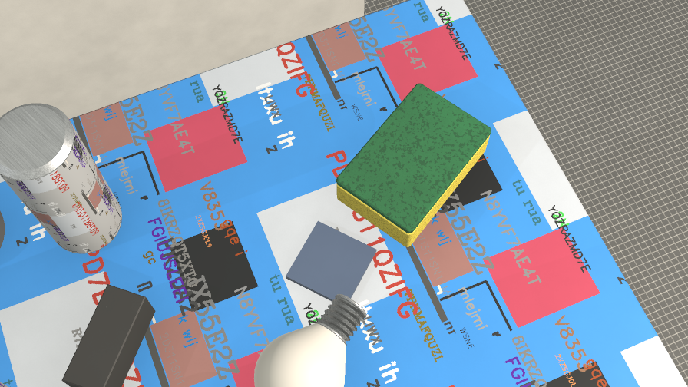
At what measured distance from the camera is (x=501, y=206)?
25.98 inches

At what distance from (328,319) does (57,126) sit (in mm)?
212

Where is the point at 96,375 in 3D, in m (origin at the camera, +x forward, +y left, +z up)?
(0.575, 0.162, -0.119)

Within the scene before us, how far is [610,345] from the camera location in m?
0.616

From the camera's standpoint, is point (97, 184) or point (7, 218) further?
point (7, 218)

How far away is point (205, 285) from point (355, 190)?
0.129 meters

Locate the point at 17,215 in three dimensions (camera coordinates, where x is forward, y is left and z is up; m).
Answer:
(0.659, 0.245, -0.016)

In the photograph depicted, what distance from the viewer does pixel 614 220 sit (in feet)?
5.067

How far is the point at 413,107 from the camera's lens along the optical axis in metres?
0.657

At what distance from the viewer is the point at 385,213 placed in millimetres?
622

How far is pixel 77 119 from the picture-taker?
0.693m

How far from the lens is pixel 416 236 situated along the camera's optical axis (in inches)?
25.31

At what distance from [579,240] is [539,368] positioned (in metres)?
0.102

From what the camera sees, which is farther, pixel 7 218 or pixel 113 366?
pixel 7 218

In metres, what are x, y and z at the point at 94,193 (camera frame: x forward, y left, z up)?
(0.588, 0.166, 0.000)

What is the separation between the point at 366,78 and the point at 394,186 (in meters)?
0.117

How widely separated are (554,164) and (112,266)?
0.340 m

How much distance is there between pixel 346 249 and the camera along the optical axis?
0.641 metres

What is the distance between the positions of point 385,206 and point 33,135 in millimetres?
239

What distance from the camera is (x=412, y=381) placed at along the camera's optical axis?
606mm

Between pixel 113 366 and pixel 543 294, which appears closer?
pixel 113 366
